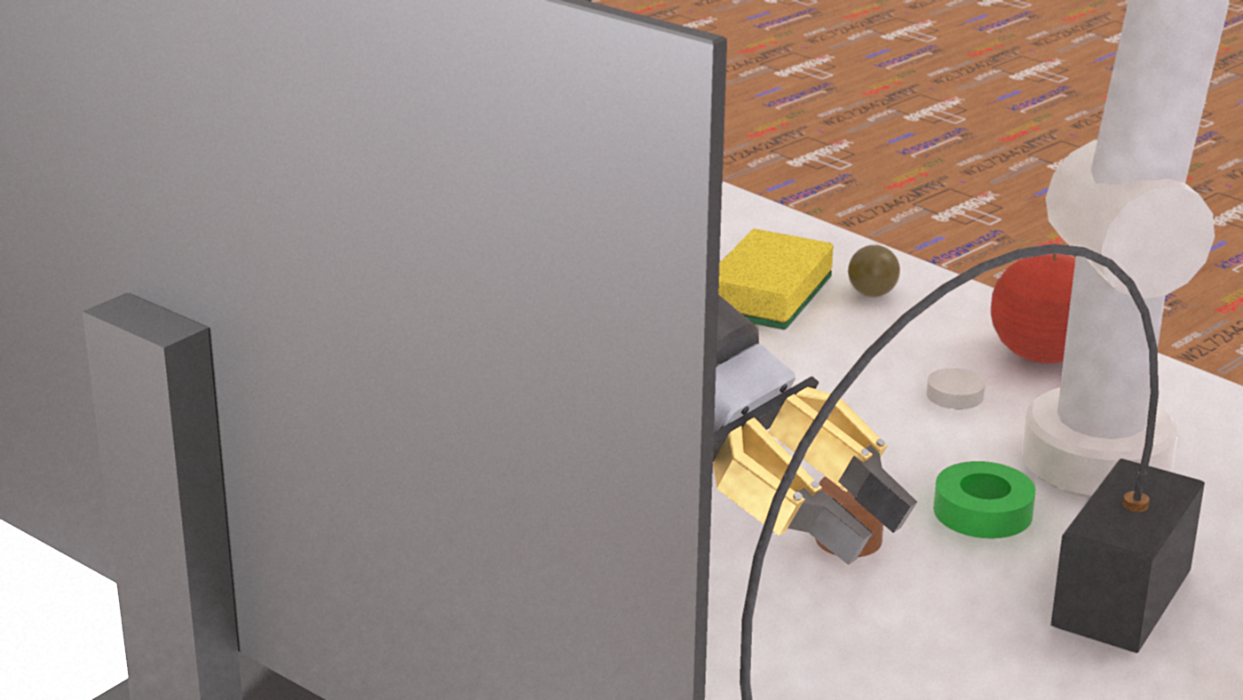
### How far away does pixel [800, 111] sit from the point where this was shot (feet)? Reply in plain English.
Looks like 12 feet.

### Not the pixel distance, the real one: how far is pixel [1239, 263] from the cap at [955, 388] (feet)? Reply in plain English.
Best guess: 6 feet.

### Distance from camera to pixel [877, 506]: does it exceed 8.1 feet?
no

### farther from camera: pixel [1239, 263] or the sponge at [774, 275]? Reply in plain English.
That's pixel [1239, 263].

